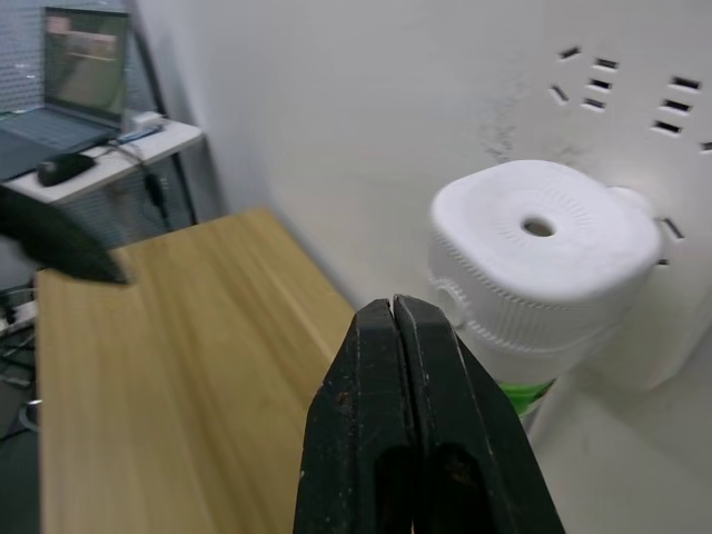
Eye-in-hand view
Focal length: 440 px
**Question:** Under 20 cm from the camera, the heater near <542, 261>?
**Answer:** yes

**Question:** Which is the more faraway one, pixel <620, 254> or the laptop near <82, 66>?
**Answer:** Probably the laptop near <82, 66>.

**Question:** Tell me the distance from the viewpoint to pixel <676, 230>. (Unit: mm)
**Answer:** 134 mm or so.

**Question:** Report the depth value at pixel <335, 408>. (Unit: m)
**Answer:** It's 0.065 m away.

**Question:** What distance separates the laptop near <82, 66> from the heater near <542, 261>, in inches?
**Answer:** Around 43.2 in.

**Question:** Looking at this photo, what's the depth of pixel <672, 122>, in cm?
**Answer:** 12.8 cm, roughly.

